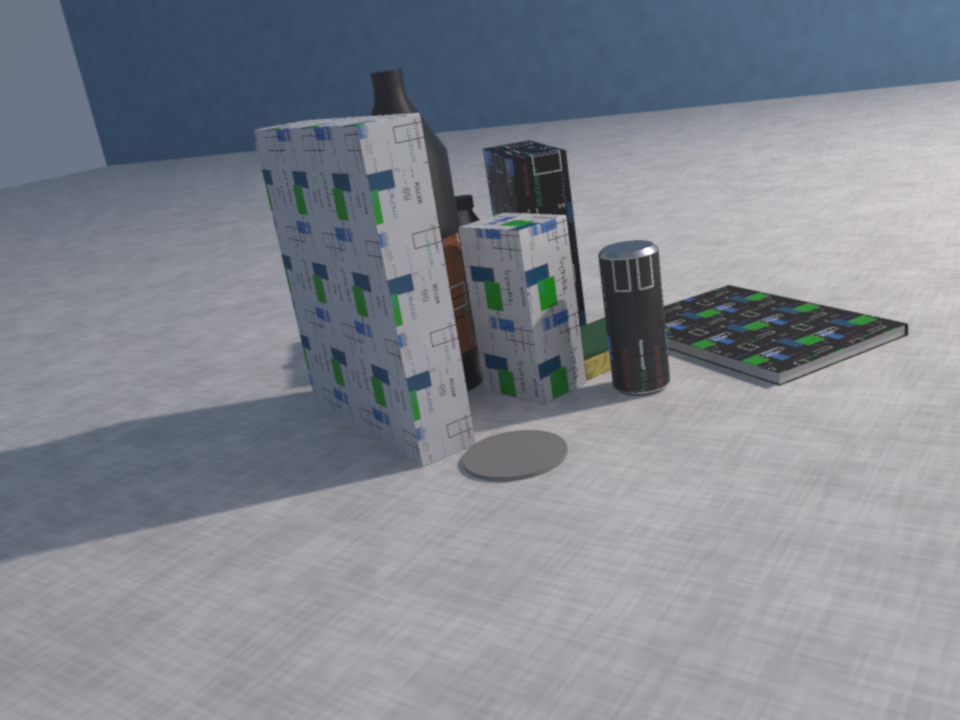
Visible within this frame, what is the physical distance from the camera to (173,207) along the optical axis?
9.161ft

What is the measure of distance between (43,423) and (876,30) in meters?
2.786

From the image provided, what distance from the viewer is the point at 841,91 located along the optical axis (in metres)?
2.969

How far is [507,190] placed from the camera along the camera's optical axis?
962 mm

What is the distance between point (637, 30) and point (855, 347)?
274.7cm

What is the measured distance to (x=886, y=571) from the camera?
514mm

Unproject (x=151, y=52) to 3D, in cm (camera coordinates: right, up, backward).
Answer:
(-177.2, 165.9, -481.4)

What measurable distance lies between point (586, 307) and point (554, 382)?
287 mm

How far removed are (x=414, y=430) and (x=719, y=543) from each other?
0.270 m

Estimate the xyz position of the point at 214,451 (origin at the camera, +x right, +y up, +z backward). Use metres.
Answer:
(-0.251, -0.086, -0.842)

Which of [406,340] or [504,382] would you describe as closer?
[406,340]

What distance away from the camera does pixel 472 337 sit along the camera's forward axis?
88.6 cm

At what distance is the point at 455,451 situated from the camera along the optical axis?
0.755 m

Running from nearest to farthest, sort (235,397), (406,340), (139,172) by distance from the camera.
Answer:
(406,340), (235,397), (139,172)

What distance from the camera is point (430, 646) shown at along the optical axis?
0.513 m

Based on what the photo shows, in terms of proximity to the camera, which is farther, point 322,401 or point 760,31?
point 760,31

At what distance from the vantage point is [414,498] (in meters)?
0.690
